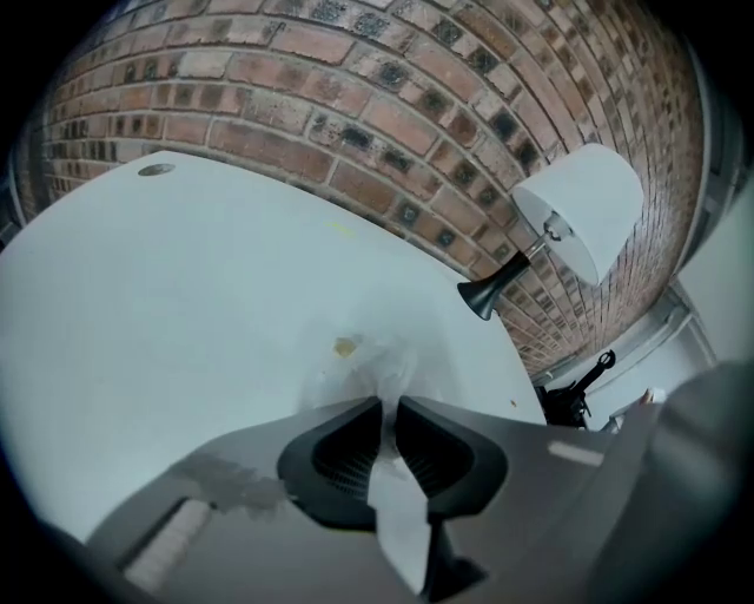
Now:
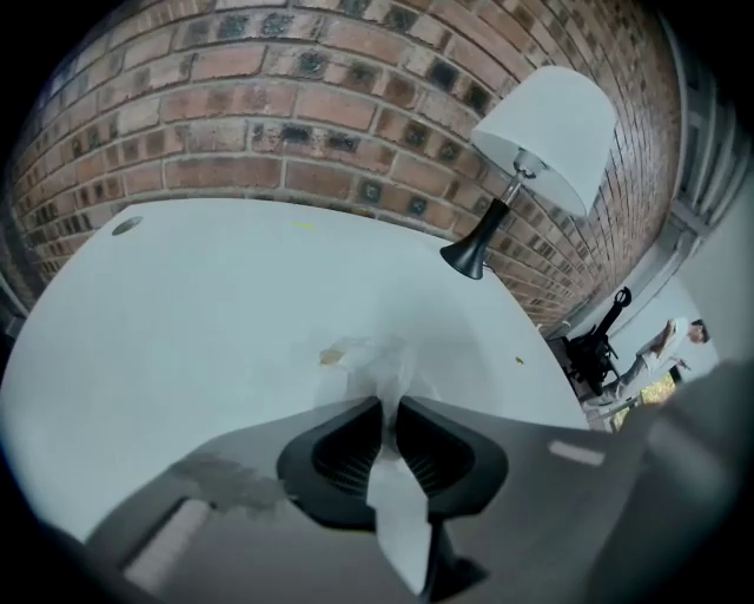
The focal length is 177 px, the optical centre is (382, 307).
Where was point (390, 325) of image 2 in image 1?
[416, 350]
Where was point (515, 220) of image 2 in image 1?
[527, 271]
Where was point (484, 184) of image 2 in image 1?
[509, 233]
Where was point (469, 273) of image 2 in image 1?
[480, 312]
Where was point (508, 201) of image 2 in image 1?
[530, 256]
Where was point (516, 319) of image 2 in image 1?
[513, 364]
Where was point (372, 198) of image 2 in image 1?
[408, 220]
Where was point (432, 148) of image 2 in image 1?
[475, 189]
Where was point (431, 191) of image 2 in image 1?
[462, 228]
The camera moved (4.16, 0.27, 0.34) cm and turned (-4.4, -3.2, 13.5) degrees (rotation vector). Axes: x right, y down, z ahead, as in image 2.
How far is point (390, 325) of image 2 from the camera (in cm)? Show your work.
In image 1: (416, 350)
Lens distortion: small
Without the rotation = (416, 350) rotated by (4.4, 3.2, -13.5) degrees = (433, 326)
Parallax in x = 433 − 390 = 43 px
Pixels from centre = 433 − 382 = 51 px
Depth = (focal length × move right − pixels from centre × move ahead) ÷ parallax = (177 × 4.16 − 51 × 0.34) ÷ 43 = (736.32 − 17.34) ÷ 43 = 718.98 ÷ 43 = 16.7 cm
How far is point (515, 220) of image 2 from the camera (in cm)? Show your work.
In image 1: (527, 271)
Lens distortion: too large to triangulate
Depth ≈ 39.2 cm
